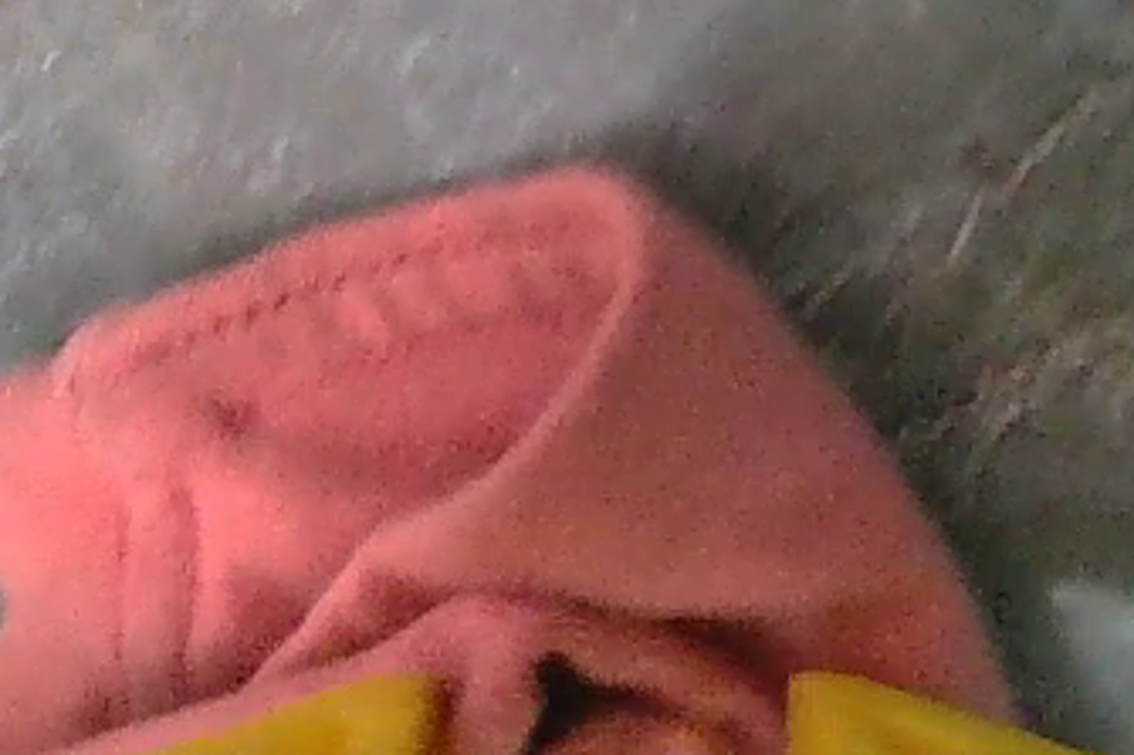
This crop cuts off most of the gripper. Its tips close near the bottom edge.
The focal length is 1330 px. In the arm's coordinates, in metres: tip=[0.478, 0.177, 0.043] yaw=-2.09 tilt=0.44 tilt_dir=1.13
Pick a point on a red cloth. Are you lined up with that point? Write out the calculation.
Red cloth: pixel (621, 540)
Spot straight below the gripper: (621, 737)
Offset right in the image ≈ -0.001 m
Offset up in the image ≈ 0.014 m
Image right, in the arm's axes = (cos(yaw), sin(yaw)) = (cos(-2.09), sin(-2.09)) = (-0.496, -0.868)
Image up, in the arm's axes = (-sin(yaw), cos(yaw)) = (0.868, -0.496)
Move = offset right * image right + offset up * image up = -0.001 * (-0.496, -0.868) + 0.014 * (0.868, -0.496) = (0.013, -0.006) m
New position = tip + move = (0.478, 0.177) + (0.013, -0.006) = (0.491, 0.171) m
Distance to move = sqrt(0.013^2 + (-0.006)^2) = 0.014 m
Lined up (within 0.02 m)? 0.014 < 0.02, so yes
